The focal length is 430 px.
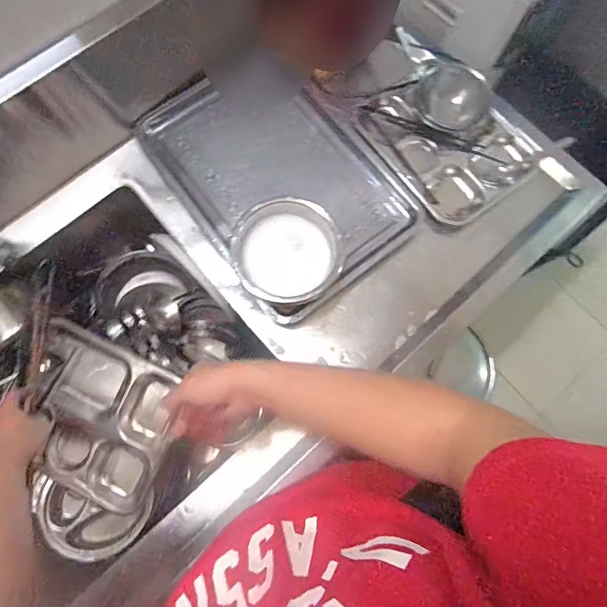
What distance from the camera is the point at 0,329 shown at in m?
0.72

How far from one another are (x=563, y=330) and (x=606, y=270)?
257 mm

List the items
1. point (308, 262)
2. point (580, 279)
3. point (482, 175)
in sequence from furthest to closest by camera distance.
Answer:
point (580, 279) > point (482, 175) > point (308, 262)

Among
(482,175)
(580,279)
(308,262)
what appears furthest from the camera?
(580,279)

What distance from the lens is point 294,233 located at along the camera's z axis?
0.69 metres

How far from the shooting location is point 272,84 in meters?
0.78

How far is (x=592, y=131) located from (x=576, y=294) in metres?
0.76

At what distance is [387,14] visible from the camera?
75.1 centimetres

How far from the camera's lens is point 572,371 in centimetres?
161.4

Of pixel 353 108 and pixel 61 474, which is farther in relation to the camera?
pixel 353 108

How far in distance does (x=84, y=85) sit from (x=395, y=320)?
72.6 cm

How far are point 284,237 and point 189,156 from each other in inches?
10.06

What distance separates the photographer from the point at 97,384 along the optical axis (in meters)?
0.74

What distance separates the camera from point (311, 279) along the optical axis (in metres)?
0.70

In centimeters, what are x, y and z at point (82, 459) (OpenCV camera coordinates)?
(-36.3, 25.1, 71.0)

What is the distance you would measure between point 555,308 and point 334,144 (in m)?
1.30

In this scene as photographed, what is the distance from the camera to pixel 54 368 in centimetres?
72.1

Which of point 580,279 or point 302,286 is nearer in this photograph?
point 302,286

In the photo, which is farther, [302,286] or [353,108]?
[353,108]

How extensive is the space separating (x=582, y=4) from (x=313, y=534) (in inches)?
48.63

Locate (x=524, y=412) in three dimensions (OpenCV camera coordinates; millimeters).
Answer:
(800, 385, 1632)

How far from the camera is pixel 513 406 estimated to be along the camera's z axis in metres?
1.64

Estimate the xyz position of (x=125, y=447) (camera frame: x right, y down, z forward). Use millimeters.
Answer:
(-300, 236, 727)
